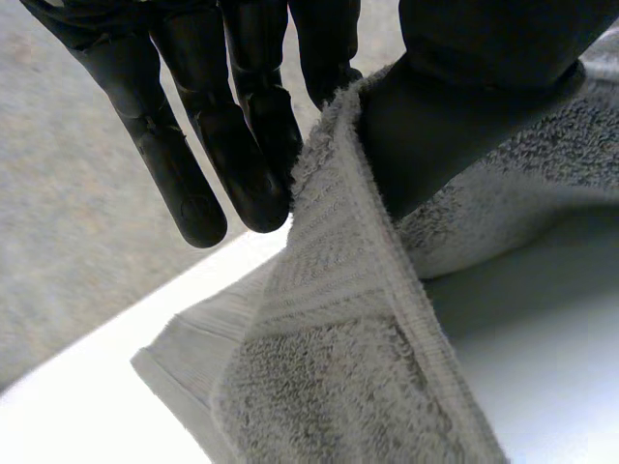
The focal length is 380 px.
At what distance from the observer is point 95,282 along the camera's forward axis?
61.0 cm

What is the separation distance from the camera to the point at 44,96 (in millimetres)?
556

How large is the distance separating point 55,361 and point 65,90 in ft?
1.351

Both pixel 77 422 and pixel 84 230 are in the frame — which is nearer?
pixel 77 422

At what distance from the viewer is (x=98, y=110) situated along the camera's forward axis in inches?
23.04

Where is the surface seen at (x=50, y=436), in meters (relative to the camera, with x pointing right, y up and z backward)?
(-0.273, -0.212, -0.397)

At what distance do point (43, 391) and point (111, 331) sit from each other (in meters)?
0.111

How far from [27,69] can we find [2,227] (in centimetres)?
23.4

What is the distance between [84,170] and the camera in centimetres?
58.7

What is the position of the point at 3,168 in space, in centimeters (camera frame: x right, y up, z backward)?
(-44.5, 9.7, -54.6)

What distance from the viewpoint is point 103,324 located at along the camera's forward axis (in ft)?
2.030

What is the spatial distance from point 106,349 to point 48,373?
10.6cm

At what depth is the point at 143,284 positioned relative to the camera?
640mm

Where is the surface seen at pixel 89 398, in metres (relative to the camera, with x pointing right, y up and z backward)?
(-0.251, -0.186, -0.428)

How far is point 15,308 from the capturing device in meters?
0.571

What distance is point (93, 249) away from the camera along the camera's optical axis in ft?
1.982

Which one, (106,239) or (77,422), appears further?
(106,239)

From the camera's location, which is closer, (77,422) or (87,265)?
(77,422)

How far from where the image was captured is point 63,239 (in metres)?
0.586

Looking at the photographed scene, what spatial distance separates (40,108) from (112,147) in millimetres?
107

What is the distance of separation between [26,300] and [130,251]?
6.37 inches
